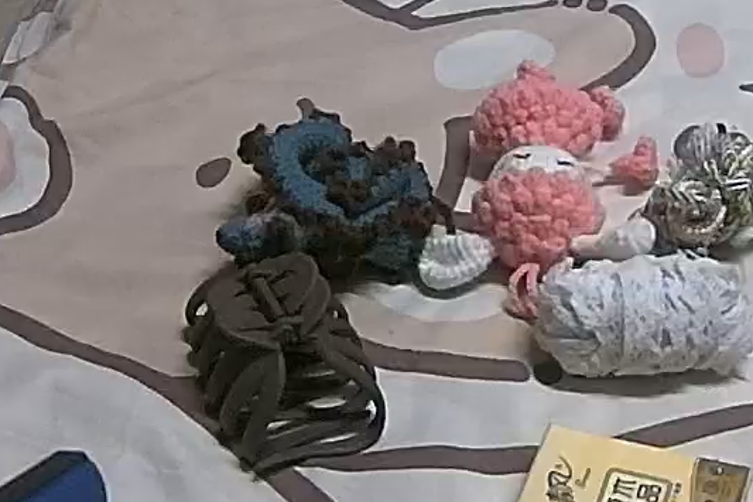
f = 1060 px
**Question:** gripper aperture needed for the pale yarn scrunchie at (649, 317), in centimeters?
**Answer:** roughly 4.5 centimeters

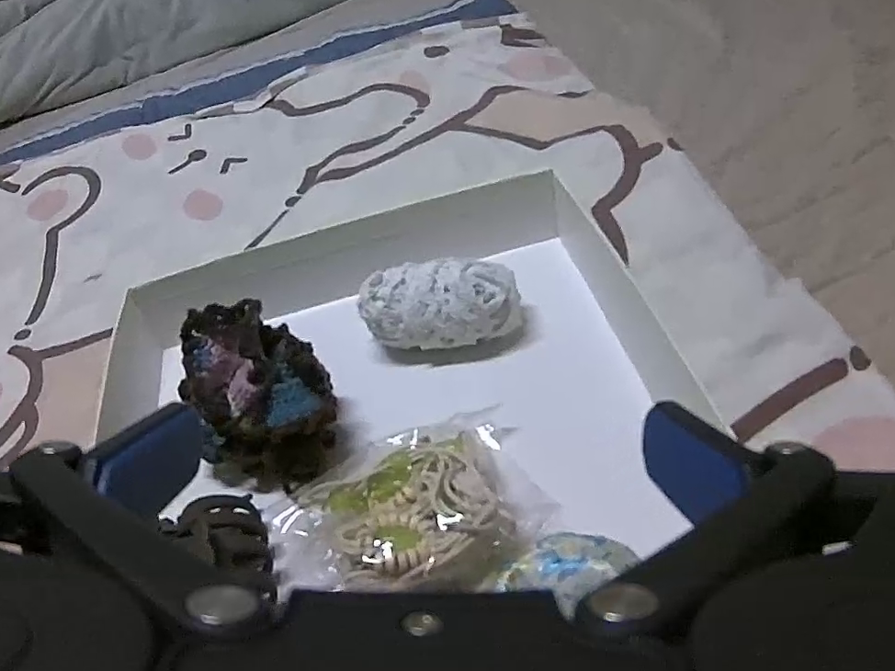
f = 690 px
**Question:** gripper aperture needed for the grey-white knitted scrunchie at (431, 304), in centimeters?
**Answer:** roughly 4.5 centimeters

